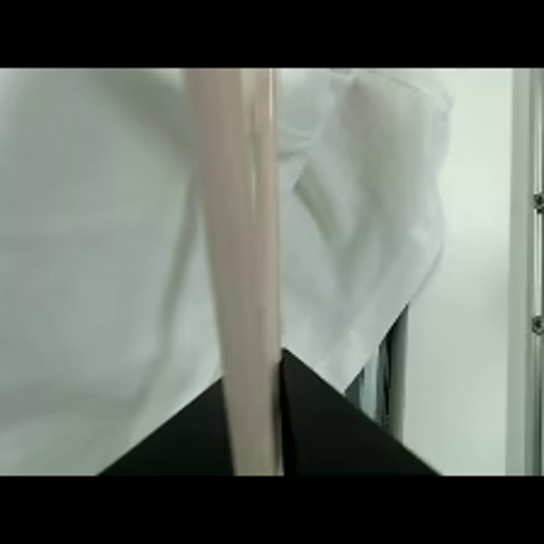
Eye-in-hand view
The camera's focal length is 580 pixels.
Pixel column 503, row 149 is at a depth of 12.7 inches.
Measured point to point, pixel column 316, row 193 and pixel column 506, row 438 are 6.4 inches apart.
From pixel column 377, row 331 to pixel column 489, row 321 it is 2.6 inches.
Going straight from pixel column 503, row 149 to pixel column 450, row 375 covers 5.1 inches.
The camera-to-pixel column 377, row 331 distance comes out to 11.5 inches.
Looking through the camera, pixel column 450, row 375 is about 11.9 inches away.
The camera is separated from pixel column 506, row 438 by 12.0 inches.
